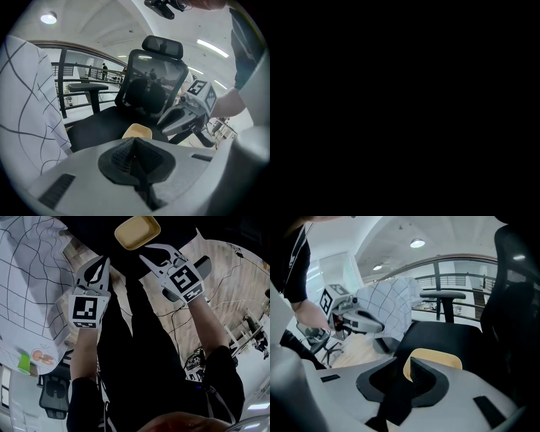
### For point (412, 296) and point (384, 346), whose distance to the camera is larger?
Ranking point (412, 296) and point (384, 346) by depth, the farther comes out as point (384, 346).

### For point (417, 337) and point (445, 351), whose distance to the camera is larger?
Ranking point (417, 337) and point (445, 351) by depth, the farther comes out as point (417, 337).

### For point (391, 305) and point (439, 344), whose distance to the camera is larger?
Ranking point (391, 305) and point (439, 344) by depth, the farther comes out as point (391, 305).

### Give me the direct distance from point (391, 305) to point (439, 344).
Measured point to point, point (391, 305) and point (439, 344) are 30.0 centimeters apart.

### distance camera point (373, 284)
Point (373, 284) appears at a camera distance of 25.1 centimeters.

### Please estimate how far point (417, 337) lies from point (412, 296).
Going straight from point (417, 337) to point (412, 296) covers 35.6 centimeters.

